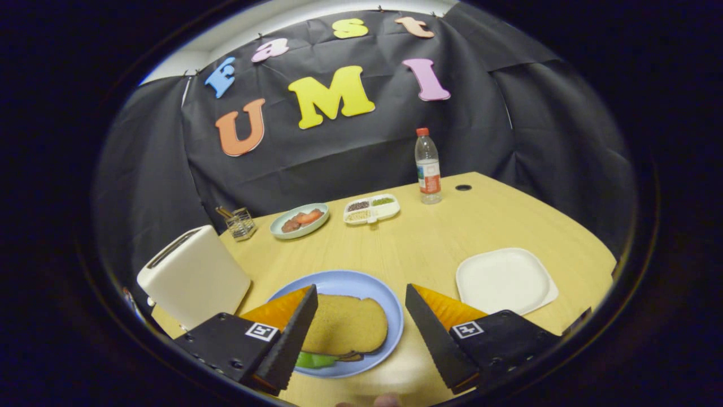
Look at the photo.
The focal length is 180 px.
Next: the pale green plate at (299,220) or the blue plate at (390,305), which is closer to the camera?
the blue plate
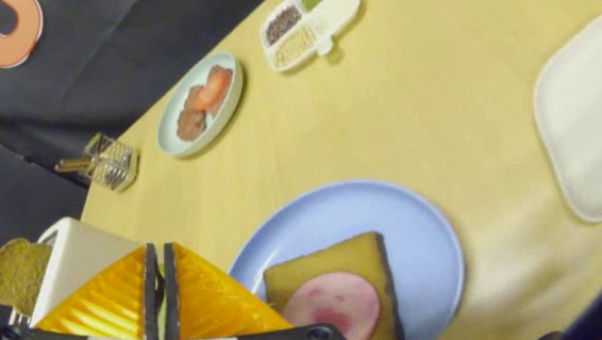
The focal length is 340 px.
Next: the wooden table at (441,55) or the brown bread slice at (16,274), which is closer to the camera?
the brown bread slice
